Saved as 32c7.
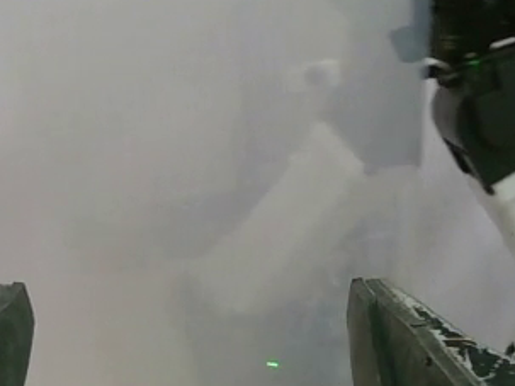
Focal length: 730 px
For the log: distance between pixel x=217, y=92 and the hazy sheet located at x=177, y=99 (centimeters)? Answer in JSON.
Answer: {"estimate_cm": 4.0}
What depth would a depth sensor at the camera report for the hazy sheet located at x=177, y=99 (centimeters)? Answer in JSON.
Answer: {"estimate_cm": 73.8}
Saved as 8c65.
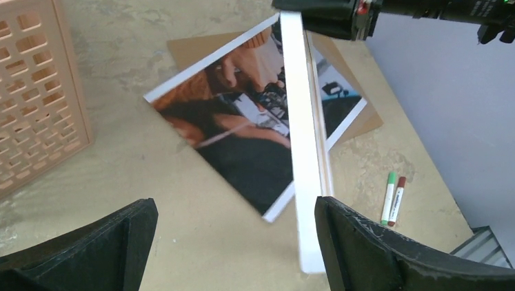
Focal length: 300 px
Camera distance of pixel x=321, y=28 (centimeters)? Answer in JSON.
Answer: {"estimate_cm": 31.6}
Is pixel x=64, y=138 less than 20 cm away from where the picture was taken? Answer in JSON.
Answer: {"estimate": false}
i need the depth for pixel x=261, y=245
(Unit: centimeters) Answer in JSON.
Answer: {"estimate_cm": 47.2}
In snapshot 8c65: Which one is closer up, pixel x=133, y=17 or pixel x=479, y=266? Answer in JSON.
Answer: {"estimate": "pixel x=479, y=266"}
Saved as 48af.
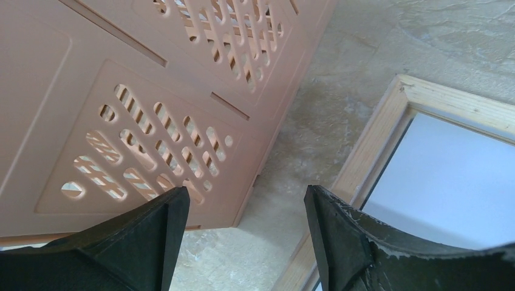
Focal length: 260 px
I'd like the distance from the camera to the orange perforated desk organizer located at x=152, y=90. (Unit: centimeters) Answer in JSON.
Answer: {"estimate_cm": 11.6}
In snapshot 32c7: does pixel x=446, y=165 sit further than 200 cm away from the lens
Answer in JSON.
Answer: {"estimate": false}
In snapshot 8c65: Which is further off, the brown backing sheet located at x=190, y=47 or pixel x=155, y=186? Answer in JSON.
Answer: {"estimate": "brown backing sheet located at x=190, y=47"}
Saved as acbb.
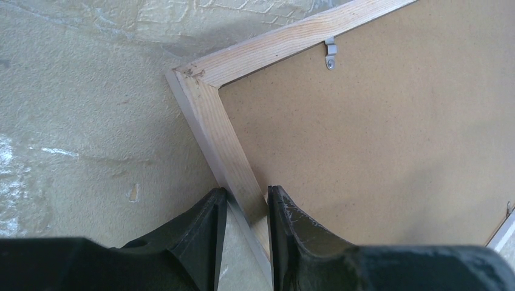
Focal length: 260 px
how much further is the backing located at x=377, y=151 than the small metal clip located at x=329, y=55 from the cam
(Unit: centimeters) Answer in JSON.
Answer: {"estimate_cm": 3.7}
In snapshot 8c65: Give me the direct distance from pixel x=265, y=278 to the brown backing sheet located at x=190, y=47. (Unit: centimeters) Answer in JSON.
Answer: {"estimate_cm": 43.6}
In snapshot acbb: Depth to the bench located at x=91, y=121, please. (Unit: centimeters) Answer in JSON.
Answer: {"estimate_cm": 11.9}
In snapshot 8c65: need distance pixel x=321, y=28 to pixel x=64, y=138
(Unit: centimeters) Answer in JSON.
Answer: {"estimate_cm": 34.2}
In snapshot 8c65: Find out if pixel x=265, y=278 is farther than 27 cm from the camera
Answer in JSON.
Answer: {"estimate": true}
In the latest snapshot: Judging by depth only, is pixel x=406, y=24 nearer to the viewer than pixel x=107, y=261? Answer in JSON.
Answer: {"estimate": false}
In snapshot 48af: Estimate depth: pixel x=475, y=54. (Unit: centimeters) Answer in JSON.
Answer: {"estimate_cm": 16.6}
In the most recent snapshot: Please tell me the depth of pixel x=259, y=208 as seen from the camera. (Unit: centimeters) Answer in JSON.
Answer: {"estimate_cm": 16.1}
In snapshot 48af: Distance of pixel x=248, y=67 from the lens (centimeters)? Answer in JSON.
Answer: {"estimate_cm": 16.2}
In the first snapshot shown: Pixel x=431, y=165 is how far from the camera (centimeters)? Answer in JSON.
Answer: {"estimate_cm": 80.5}
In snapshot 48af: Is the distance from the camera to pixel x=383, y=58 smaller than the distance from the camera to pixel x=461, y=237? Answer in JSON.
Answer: {"estimate": false}
